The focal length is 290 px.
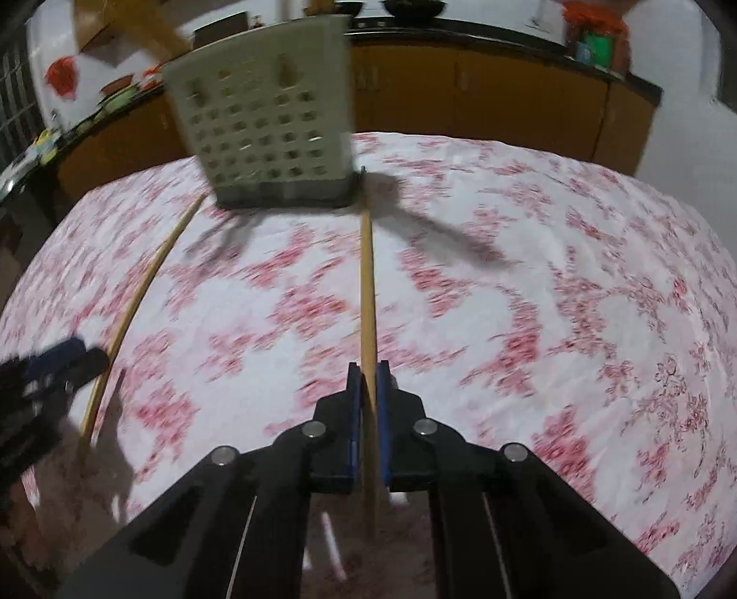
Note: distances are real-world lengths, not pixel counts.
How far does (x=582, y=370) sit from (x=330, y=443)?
0.13 meters

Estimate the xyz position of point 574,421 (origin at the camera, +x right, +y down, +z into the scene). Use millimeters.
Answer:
(99, 59, 107)

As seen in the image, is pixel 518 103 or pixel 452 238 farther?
pixel 518 103

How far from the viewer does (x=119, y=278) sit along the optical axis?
189 mm

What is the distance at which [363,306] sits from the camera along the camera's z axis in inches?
6.16

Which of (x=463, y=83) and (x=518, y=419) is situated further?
(x=463, y=83)

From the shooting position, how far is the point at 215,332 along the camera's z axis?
0.15 meters

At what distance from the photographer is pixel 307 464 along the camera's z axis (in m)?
0.06

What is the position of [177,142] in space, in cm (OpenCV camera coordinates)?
(-109.8, -90.6, 124.9)

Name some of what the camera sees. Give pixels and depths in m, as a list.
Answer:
- pale perforated utensil holder (270, 131): 0.170 m

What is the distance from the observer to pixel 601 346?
0.13 m

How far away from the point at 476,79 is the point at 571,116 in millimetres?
513

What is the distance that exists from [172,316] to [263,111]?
0.15 m

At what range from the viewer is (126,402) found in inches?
4.83

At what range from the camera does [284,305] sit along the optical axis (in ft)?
0.53

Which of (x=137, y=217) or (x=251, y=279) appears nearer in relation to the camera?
(x=251, y=279)

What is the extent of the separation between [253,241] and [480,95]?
1.32m

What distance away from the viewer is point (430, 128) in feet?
3.89
